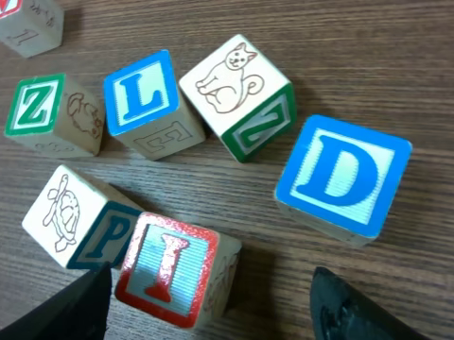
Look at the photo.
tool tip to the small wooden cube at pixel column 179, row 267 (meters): 0.01
